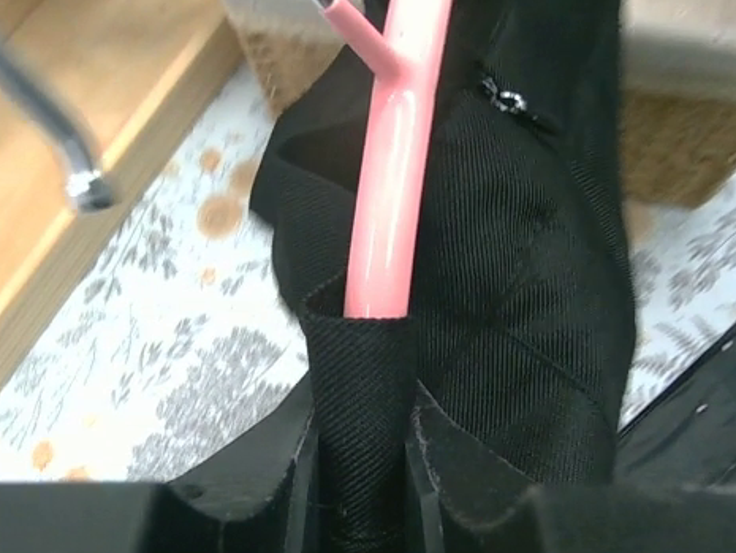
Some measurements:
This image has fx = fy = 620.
Nearer to camera: the spot at (0, 393), or the spot at (705, 84)? Answer: spot at (705, 84)
From where this photo was taken, how far away is the spot at (630, 224), in mm? Answer: 483
which of the spot at (273, 461) and the spot at (236, 151) does the camera see from farther away Answer: spot at (236, 151)
Would the spot at (19, 466) be more than 1000 millimeters from the camera in this shot? Write 1 for yes and 0 for no. Answer: 0
How far is the spot at (65, 463) from where the picture was taken, in mm? Answer: 473
What is the Euclidean distance between the spot at (273, 461) and the spot at (705, 84), in mm? Answer: 357
